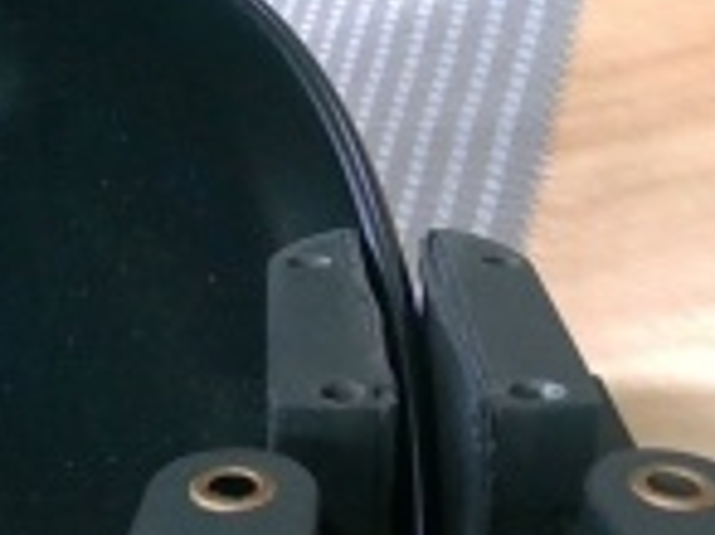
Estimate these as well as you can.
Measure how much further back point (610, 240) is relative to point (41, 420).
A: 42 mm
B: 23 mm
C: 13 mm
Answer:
A
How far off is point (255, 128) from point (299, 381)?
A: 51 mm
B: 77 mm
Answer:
B
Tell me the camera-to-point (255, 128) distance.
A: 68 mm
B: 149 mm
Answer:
B
